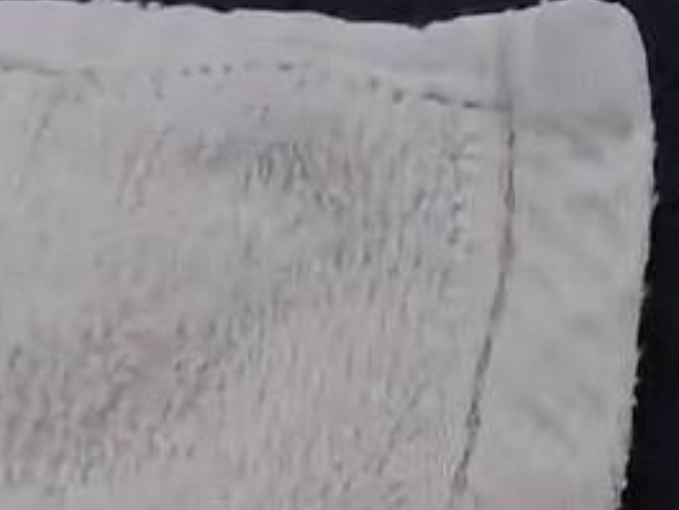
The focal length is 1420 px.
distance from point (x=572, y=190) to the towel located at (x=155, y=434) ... 2 in.
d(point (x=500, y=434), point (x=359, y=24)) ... 2 in.
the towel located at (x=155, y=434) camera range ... 5 in.
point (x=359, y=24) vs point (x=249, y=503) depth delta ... 1 in.
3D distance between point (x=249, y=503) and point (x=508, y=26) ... 2 in.
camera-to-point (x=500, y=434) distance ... 5 in.
